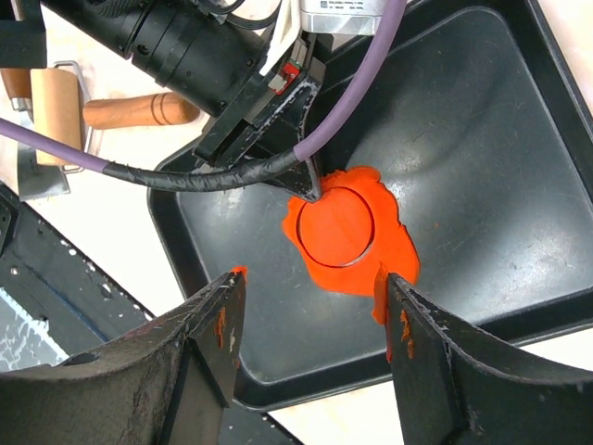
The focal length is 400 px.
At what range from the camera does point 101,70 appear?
1.395 ft

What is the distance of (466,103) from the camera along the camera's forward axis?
0.277 metres

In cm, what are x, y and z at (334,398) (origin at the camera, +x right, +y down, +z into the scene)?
(3.4, 15.2, 34.4)

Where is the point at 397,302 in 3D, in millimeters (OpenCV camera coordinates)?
(30, 24, 119)

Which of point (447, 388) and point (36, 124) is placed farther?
point (36, 124)

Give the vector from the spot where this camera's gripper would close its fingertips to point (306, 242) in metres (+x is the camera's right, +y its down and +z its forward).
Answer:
(0.003, -0.005, 0.189)

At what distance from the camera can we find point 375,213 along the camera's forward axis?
309 millimetres

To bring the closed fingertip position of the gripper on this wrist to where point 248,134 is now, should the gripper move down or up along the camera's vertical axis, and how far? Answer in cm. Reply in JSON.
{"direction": "up", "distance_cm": 7.4}

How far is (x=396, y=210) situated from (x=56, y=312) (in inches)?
16.49

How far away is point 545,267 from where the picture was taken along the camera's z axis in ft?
0.868

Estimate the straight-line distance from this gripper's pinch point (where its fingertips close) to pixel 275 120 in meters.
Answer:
0.120

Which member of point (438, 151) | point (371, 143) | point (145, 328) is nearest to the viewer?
point (145, 328)

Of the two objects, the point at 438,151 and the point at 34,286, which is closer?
the point at 438,151

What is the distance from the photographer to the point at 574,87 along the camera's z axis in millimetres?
228

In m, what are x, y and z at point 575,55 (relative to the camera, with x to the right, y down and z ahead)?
(0.181, -0.109, 0.247)

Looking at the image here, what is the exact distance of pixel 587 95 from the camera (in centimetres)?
24.6

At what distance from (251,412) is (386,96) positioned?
1.013 ft

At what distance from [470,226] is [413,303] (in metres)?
0.202

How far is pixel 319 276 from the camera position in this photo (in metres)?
0.337

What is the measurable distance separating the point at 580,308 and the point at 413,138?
0.529 ft

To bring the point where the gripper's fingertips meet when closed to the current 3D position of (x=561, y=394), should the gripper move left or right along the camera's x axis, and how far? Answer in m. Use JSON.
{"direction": "right", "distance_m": 0.023}

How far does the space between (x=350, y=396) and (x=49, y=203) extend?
1.315ft

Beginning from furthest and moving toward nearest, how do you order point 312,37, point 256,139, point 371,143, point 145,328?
point 371,143 → point 256,139 → point 312,37 → point 145,328

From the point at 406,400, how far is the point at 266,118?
17.2cm

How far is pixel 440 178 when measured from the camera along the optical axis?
0.951ft

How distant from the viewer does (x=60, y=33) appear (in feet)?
1.464

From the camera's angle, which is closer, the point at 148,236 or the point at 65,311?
the point at 148,236
